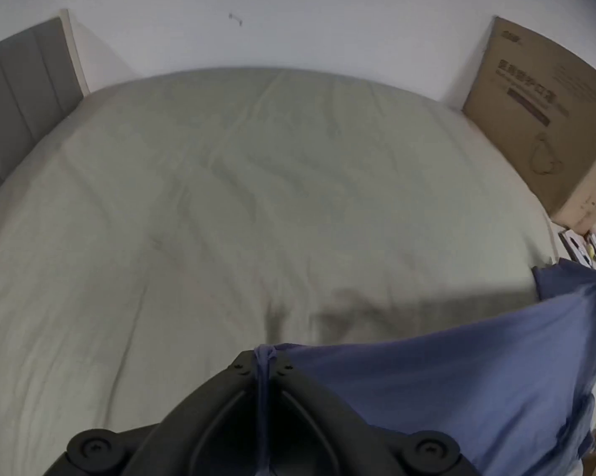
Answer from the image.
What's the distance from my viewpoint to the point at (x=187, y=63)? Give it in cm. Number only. 60.4
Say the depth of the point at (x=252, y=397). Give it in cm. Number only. 7.6
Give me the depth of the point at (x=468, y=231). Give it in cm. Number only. 30.2
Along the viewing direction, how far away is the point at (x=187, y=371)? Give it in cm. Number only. 15.2
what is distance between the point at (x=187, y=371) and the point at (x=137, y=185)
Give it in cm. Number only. 24.2
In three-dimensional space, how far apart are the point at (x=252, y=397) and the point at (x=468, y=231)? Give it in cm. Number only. 36.1
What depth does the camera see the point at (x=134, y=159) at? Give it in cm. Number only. 29.2
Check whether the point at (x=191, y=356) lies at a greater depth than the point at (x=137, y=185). No.
